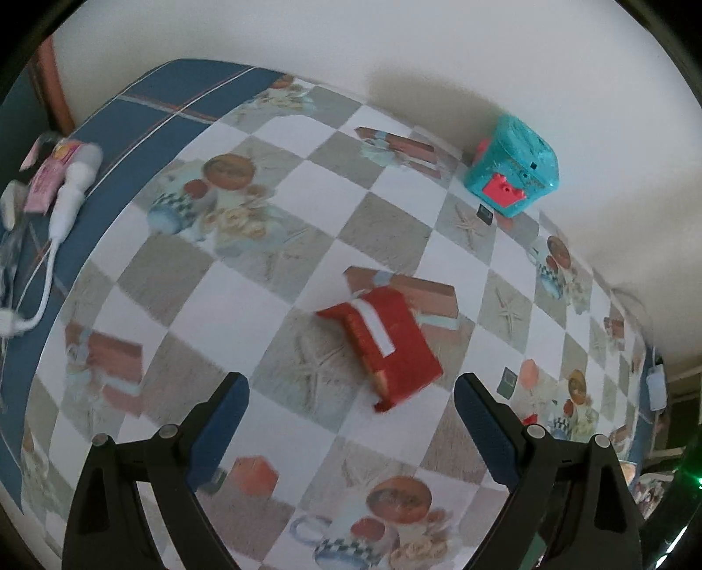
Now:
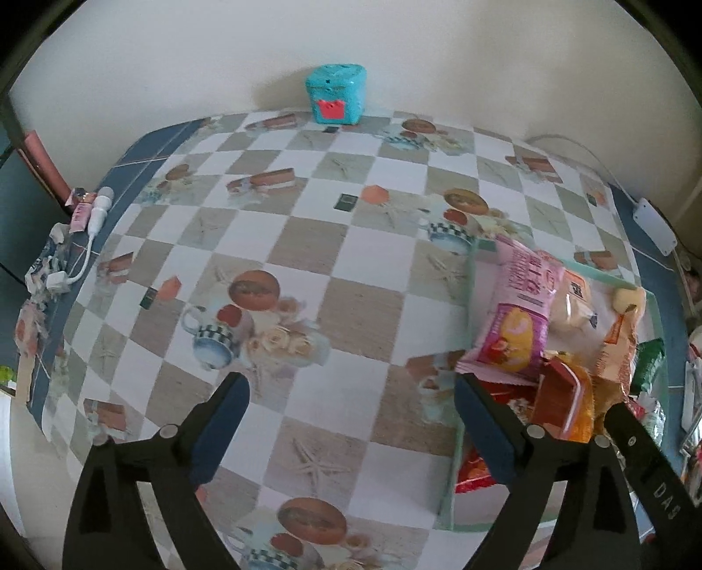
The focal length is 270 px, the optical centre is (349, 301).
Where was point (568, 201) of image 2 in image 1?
[622, 373]
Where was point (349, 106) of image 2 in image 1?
[524, 201]
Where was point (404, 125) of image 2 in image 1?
[549, 245]
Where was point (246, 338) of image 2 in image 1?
[389, 549]
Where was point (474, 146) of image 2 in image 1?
[590, 300]
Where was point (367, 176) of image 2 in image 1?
[527, 341]
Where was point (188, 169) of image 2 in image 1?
[253, 175]
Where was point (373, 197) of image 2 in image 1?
[528, 379]
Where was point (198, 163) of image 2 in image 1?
[274, 172]
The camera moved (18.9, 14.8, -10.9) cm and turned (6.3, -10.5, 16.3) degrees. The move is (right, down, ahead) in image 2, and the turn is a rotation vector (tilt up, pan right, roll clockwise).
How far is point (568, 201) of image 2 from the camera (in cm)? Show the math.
Same point in image 1: (622, 373)
Lens distortion: too large to triangulate
Estimated depth: about 26.7 cm
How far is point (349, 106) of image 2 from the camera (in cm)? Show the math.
Same point in image 1: (524, 201)
Lens distortion: too large to triangulate
Estimated depth: about 31.3 cm
